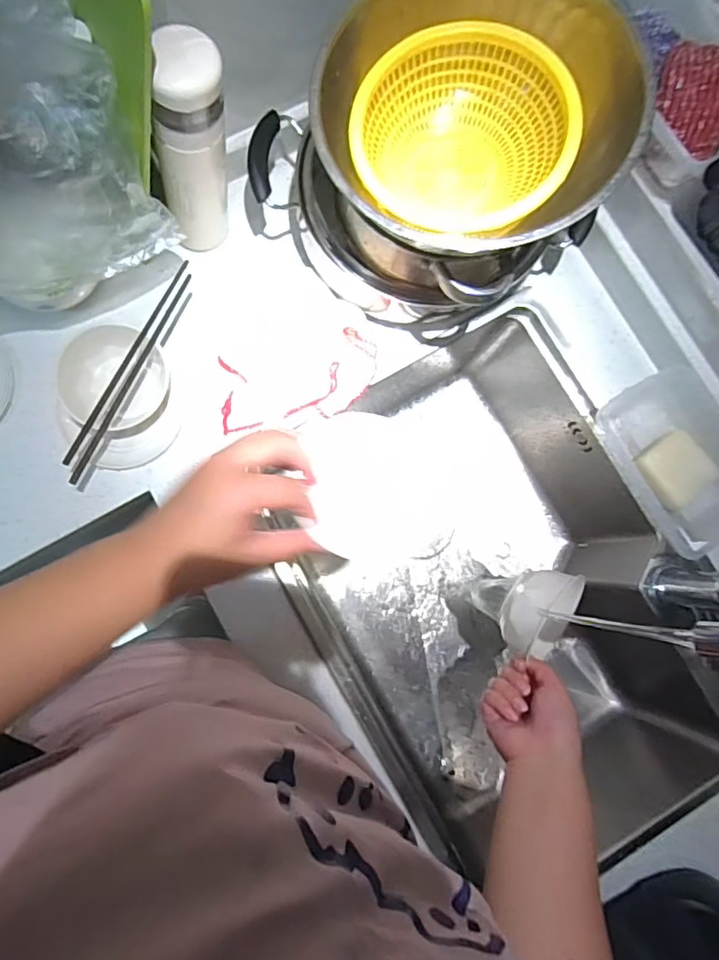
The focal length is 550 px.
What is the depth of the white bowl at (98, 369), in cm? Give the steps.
Edge pixels: (56, 377), (167, 377)
True size: about 11.8 cm
Apparent size = 167 - 56 = 111 px
Distance from the camera = focal length * true size / apparent size = 550 * 11.8 / 111 = 58.5 cm
